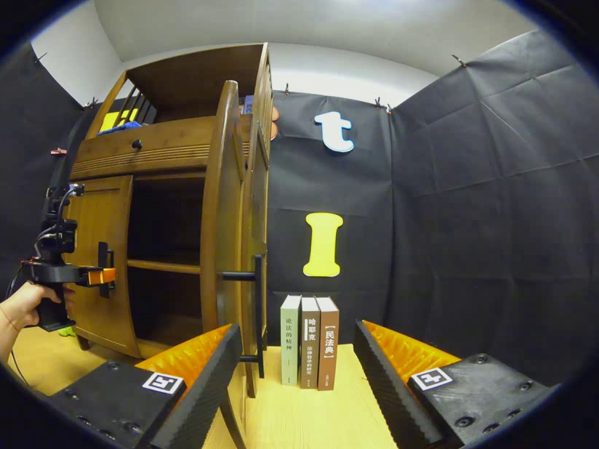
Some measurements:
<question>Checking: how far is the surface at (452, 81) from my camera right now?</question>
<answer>65.3 cm</answer>
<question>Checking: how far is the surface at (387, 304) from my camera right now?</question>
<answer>100.9 cm</answer>
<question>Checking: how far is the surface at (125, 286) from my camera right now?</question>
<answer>41.1 cm</answer>
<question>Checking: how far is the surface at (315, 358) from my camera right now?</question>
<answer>47.7 cm</answer>
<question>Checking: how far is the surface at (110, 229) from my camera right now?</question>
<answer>42.1 cm</answer>
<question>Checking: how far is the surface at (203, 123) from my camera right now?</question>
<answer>46.4 cm</answer>
